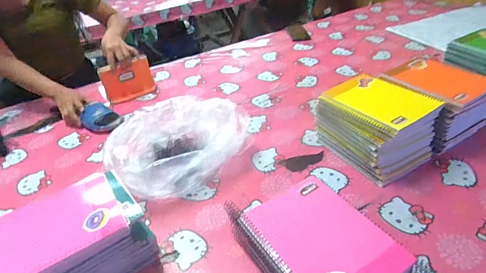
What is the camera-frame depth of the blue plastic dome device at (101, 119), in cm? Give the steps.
Edges: (80, 117), (123, 118)
Real span across the line of sight ≈ 12.4 cm
Apparent span = sqrt((123 - 80)^2 + (118 - 117)^2) = 43 px
Focal length ≈ 320 px
Depth = focal length * real span / apparent span = 320 * 12.4 / 43 = 92.3 cm
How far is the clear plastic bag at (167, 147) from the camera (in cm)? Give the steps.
Edges: (103, 147), (248, 147)
Real span across the line of sight ≈ 32.7 cm
Apparent span = 248 - 103 = 145 px
Depth = focal length * real span / apparent span = 320 * 32.7 / 145 = 72.2 cm
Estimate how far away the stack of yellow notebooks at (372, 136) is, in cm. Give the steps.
Edges: (314, 109), (432, 152)
Real span across the line of sight ≈ 28.1 cm
Apparent span = sqrt((432 - 314)^2 + (152 - 109)^2) = 126 px
Depth = focal length * real span / apparent span = 320 * 28.1 / 126 = 71.4 cm
